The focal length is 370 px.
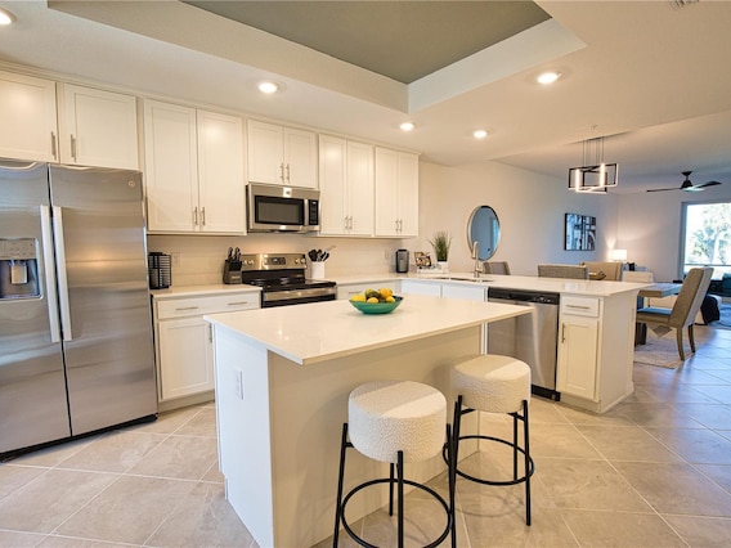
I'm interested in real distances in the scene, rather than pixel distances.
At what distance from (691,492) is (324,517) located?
188 cm

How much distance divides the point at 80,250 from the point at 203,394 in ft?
4.65

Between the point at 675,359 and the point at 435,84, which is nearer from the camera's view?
the point at 435,84

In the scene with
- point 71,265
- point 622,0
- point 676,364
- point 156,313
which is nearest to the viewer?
point 622,0

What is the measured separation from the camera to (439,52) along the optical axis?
8.97ft

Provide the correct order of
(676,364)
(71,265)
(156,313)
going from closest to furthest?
(71,265)
(156,313)
(676,364)

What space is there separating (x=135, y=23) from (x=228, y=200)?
4.60 ft

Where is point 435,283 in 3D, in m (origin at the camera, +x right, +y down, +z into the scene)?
(0.71, 0.10, 3.89)

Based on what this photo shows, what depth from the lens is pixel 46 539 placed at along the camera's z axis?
1.56 meters

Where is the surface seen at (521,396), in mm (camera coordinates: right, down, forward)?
(699, 553, 1717)

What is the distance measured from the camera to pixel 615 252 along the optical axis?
9.31 meters

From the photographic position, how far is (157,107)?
2.80 m

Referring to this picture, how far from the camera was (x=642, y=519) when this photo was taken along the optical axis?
178cm

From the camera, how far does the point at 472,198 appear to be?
5.92 meters

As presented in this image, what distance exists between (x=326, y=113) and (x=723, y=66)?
8.98ft

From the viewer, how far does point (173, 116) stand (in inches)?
113

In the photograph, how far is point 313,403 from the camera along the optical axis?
5.03ft

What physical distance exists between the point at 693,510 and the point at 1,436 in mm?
3697

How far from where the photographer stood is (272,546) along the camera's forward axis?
146 cm

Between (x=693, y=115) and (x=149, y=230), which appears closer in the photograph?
(x=149, y=230)

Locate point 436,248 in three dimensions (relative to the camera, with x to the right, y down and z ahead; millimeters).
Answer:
(952, -337, 5093)

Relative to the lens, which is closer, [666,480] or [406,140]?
[666,480]

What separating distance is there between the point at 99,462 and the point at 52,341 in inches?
30.7
